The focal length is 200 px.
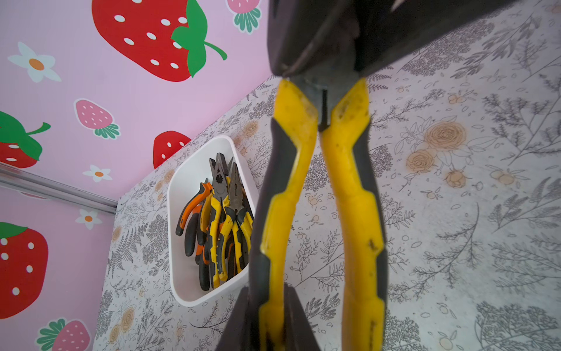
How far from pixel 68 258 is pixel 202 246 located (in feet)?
1.47

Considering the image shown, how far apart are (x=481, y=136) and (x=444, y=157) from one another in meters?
0.04

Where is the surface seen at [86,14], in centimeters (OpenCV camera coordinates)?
(-31.1, -26.3, 32.7)

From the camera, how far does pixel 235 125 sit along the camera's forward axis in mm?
448

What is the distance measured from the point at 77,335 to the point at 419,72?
32.10 inches

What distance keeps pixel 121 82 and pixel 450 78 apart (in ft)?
1.87

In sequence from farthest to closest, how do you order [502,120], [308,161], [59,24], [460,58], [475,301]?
1. [59,24]
2. [460,58]
3. [502,120]
4. [475,301]
5. [308,161]

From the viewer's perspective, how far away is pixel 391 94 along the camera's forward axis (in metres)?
0.28

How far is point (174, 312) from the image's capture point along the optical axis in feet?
1.10

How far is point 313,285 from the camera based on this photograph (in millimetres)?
238

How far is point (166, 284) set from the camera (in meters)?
0.37

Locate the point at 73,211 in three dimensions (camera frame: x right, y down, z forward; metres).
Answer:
(-0.562, 0.077, 0.549)

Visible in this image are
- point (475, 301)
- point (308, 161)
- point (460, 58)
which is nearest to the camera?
point (308, 161)

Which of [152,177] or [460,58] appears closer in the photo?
[460,58]

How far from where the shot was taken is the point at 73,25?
1.084 ft

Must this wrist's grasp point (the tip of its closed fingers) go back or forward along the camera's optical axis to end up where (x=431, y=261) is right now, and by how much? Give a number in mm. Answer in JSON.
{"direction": "forward", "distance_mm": 100}

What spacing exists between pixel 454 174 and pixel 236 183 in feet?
0.89

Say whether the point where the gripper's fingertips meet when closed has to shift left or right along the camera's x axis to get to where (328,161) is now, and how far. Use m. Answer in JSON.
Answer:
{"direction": "right", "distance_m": 0.018}

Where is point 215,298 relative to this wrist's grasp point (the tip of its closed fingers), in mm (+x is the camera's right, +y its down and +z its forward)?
(-91, 119, 210)

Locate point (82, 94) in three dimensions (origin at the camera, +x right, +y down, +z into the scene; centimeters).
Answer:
(-39.2, -16.9, 40.1)

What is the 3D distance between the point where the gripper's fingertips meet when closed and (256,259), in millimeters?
41

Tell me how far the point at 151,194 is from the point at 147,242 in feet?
0.42

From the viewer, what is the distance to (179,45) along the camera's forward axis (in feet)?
1.29

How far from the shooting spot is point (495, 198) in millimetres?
189

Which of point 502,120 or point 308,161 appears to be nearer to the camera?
point 308,161

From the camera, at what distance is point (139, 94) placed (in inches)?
17.07
